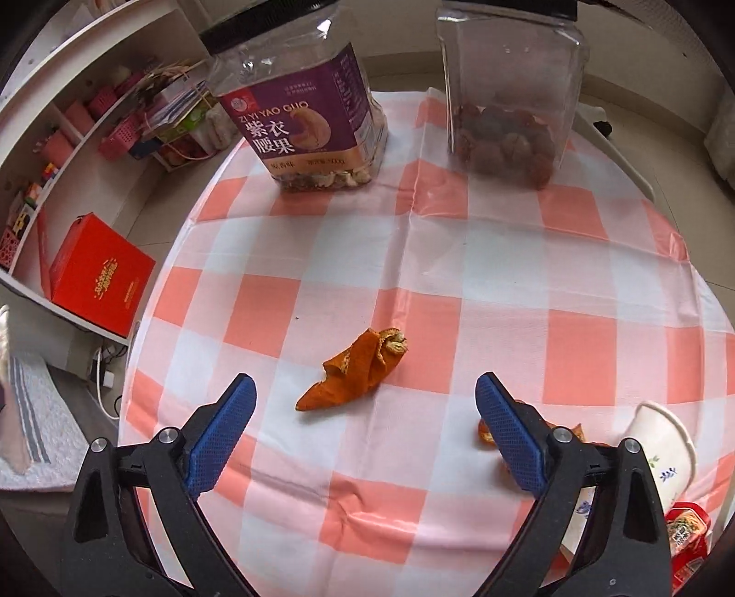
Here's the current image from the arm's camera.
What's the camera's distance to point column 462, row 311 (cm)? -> 16.0 centimeters
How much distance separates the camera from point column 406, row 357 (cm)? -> 15.7 centimeters
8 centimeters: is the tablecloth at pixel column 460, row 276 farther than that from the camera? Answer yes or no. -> Yes
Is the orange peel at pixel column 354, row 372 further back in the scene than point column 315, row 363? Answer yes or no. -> No
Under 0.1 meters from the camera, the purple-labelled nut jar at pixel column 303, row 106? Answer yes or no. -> No
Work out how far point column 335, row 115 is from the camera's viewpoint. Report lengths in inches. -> 5.9 inches
